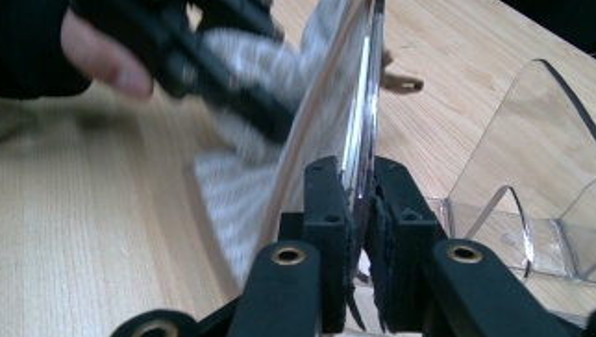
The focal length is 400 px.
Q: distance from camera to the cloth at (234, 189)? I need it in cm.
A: 25.0 cm
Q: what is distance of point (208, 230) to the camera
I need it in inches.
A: 9.6 in
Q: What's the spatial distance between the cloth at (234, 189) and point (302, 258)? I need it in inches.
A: 7.3 in
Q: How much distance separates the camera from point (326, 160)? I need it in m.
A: 0.111 m
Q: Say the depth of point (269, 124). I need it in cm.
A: 20.7 cm
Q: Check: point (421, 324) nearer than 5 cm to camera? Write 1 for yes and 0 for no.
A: 0
